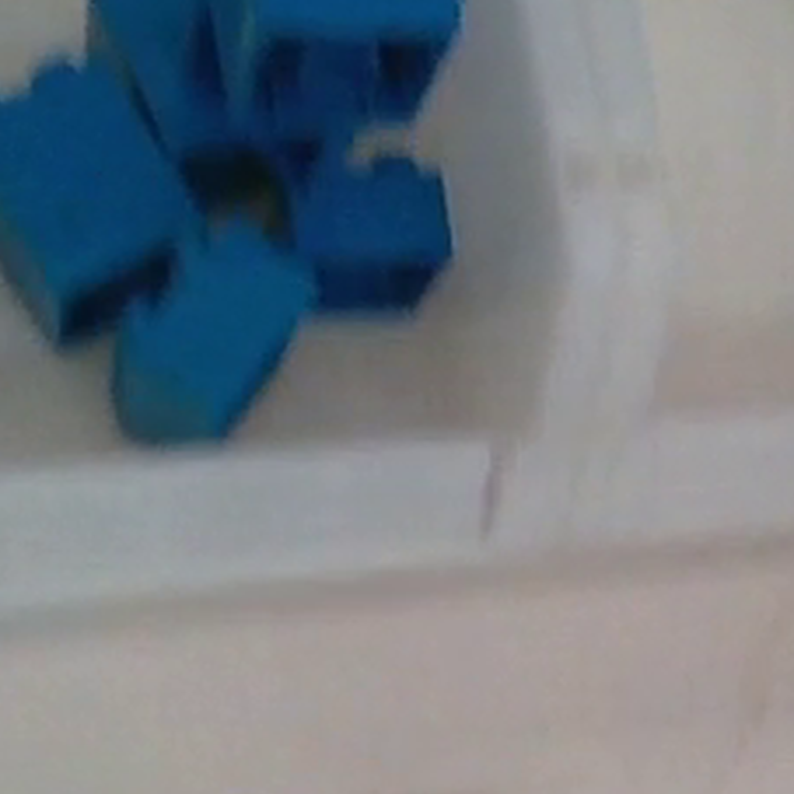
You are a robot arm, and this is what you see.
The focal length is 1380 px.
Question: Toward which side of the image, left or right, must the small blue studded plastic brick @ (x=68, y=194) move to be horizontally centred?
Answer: Right

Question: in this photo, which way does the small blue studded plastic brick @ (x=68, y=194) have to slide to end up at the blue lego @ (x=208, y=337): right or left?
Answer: Right

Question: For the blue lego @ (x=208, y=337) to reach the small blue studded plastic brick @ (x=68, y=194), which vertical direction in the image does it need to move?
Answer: Up

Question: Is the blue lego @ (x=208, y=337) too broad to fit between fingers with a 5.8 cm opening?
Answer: Nope

